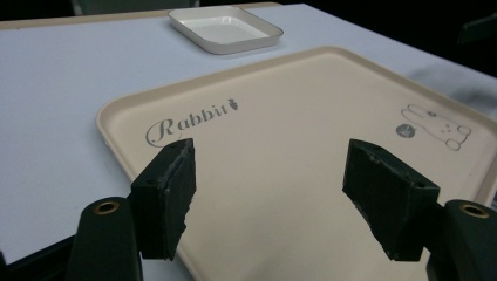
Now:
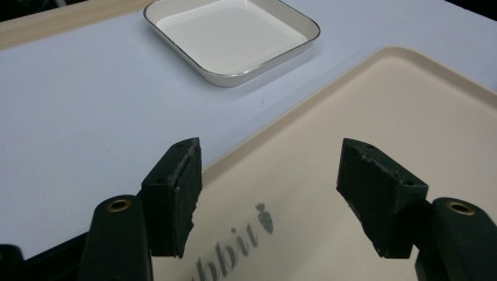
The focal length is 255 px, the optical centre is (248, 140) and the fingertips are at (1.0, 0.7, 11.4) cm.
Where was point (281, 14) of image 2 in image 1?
[258, 23]
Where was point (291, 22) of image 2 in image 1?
[263, 29]
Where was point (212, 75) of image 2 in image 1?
[209, 43]
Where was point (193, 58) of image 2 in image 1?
[197, 34]
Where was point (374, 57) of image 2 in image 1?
[317, 50]
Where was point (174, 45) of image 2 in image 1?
[186, 29]
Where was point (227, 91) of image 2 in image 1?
[219, 56]
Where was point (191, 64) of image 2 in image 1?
[196, 40]
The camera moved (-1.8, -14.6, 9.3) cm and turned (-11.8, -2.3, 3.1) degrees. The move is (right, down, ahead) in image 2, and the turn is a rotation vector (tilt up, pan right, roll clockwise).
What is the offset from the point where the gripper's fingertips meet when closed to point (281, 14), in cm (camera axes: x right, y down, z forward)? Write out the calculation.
Match in image 1: (258, 23)
Lens distortion: small
Without the rotation = (258, 23) rotated by (11.8, 2.3, -3.1) degrees = (262, -49)
Disparity in y = -49 - 14 = -63 px
Pixels from centre = -49 - 140 = -189 px
Depth = (focal length × move down - pixels from centre × move ahead) / disparity = (255 × (-14.6) - (-189) × 9.3) / (-63) = (-3723 - (-1757.7)) / (-63) = -1965.3 / (-63) = 31.2 cm
Right of the camera ≈ 4.1 cm
Down from the camera ≈ -15.5 cm
From the fingertips = (right, down, depth) - fingertips = (4.1, -15.5, 31.2) - (1.0, 0.7, 11.4) = (3.1, -16.2, 19.8) cm
Would the fingertips close on that exact spot? no
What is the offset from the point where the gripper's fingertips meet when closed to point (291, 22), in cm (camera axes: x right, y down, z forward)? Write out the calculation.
Match in image 1: (263, 29)
Lens distortion: small
Without the rotation = (263, 29) rotated by (11.8, 2.3, -3.1) degrees = (267, -42)
Disparity in y = -42 - 22 = -64 px
Pixels from centre = -42 - 140 = -182 px
Depth = (focal length × move down - pixels from centre × move ahead) / disparity = (255 × (-14.6) - (-182) × 9.3) / (-64) = (-3723 - (-1692.6)) / (-64) = -2030.4 / (-64) = 31.7 cm
Right of the camera = (x - centre x) × depth / focal length = (291 - 248) × 31.7 / 255 = 5.3 cm
Down from the camera = (y - centre y) × depth / focal length = (22 - 140) × 31.7 / 255 = -14.7 cm
From the fingertips = (right, down, depth) - fingertips = (5.3, -14.7, 31.7) - (1.0, 0.7, 11.4) = (4.3, -15.4, 20.3) cm
Would the fingertips close on that exact spot? no
